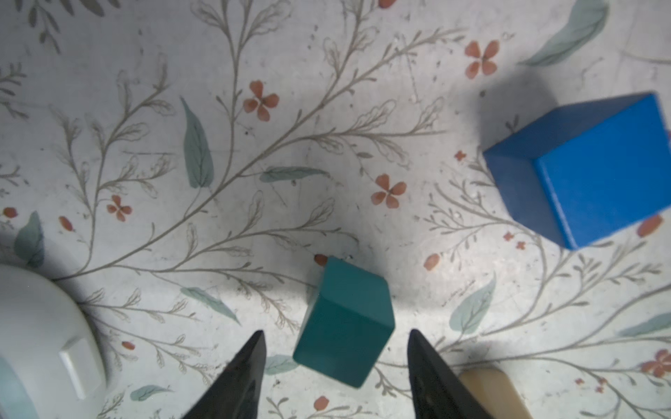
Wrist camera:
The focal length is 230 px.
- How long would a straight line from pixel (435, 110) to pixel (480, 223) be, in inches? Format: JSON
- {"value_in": 1.9}
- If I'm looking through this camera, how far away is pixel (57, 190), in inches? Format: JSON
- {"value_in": 4.5}
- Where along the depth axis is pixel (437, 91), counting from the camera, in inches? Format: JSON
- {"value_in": 3.5}
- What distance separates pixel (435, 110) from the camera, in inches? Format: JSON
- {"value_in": 3.5}
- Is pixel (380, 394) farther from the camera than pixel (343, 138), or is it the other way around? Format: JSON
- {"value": "pixel (380, 394)"}
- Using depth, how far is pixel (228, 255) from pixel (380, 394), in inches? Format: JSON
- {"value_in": 4.2}
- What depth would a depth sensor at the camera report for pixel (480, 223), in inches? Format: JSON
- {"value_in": 3.9}
